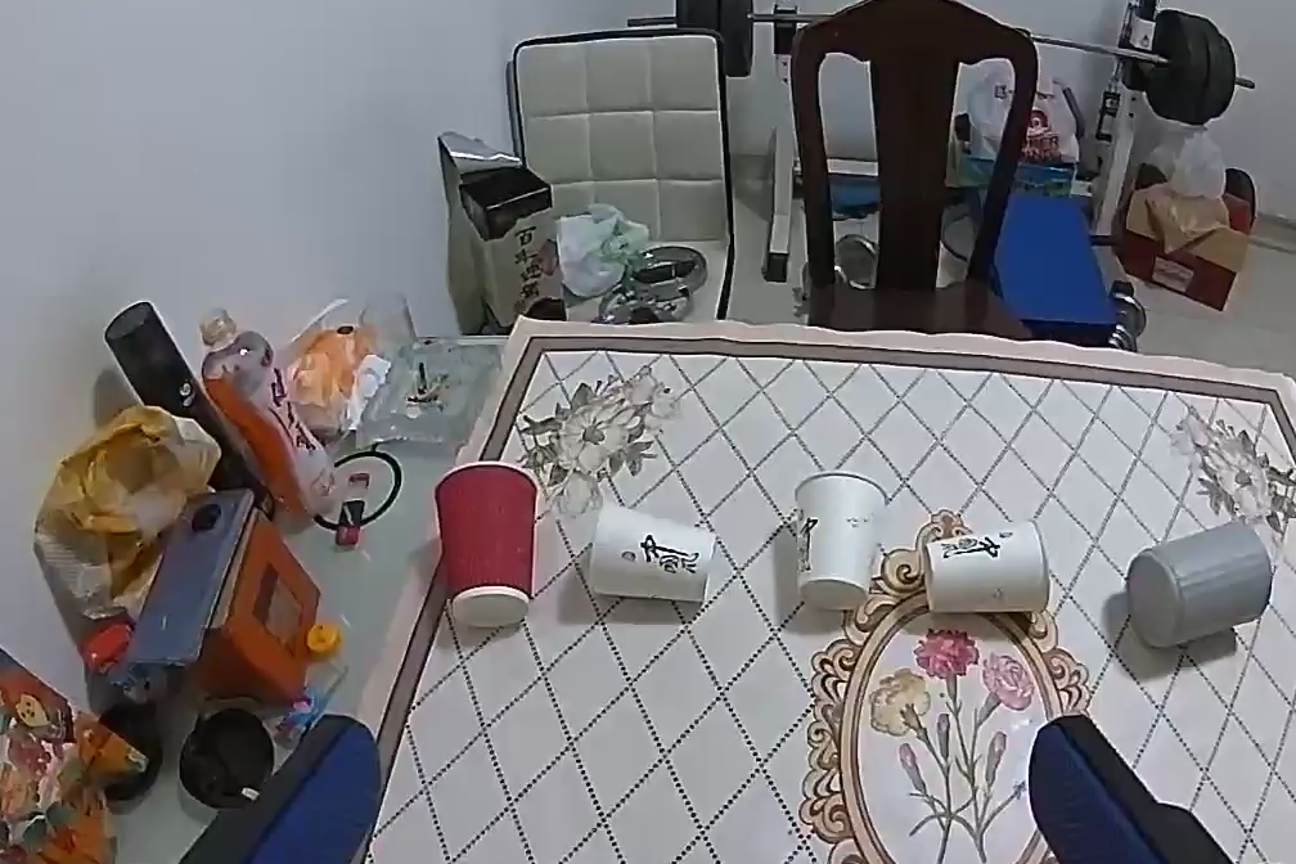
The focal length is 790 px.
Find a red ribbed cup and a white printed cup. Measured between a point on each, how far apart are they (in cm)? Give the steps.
Red ribbed cup: at (490, 547), depth ≈ 58.5 cm
White printed cup: at (651, 553), depth ≈ 57.9 cm
Offset across the image ≈ 12.4 cm
Depth offset = 58.5 − 57.9 = 0.6 cm
Straight-line distance = √(offset across the image² + depth offset²) = √(12.4² + 0.6²) = 12.4 cm
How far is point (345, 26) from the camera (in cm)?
80.9
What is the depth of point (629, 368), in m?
0.800
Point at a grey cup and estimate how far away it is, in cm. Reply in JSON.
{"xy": [1200, 583], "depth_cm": 50.1}
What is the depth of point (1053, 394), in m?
0.744
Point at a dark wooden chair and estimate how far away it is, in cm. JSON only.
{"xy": [908, 157], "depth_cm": 123.9}
